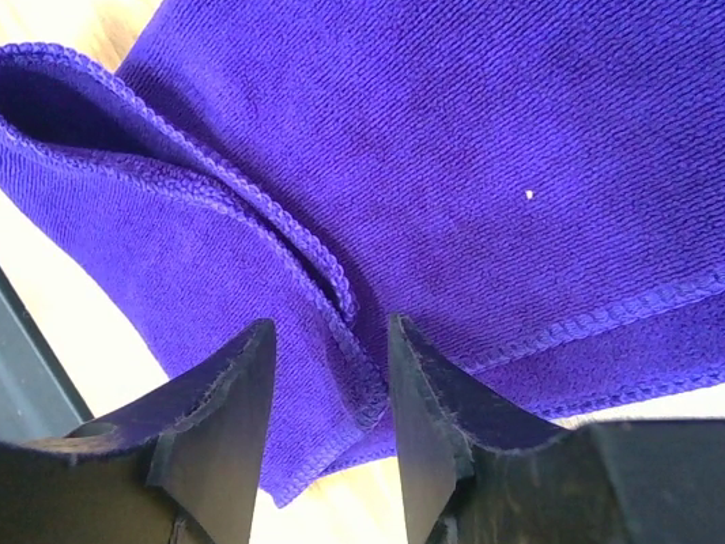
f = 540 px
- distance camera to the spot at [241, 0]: 14.1 centimetres
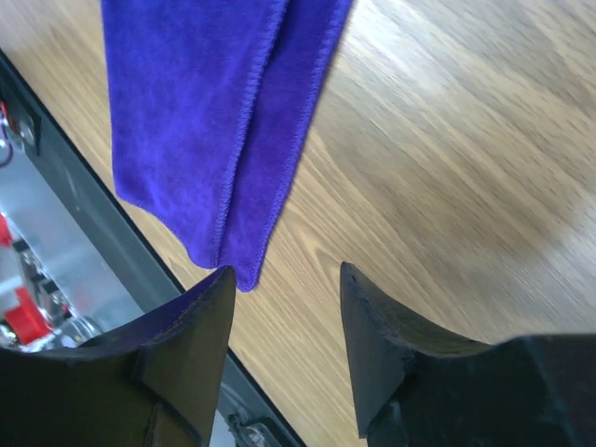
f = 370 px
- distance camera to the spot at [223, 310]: 12.4 centimetres
